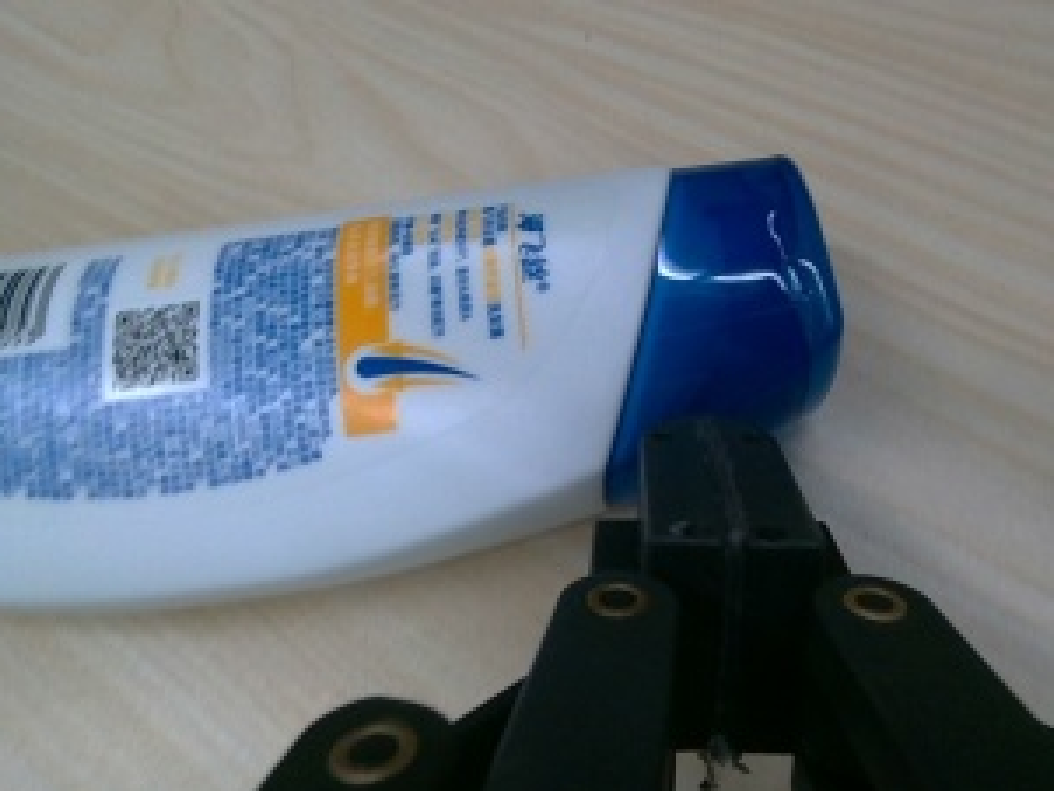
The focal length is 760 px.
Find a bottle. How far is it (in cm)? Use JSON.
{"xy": [306, 369], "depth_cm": 10.7}
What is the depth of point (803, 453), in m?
0.133
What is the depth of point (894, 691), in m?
0.059
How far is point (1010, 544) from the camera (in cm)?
12.4
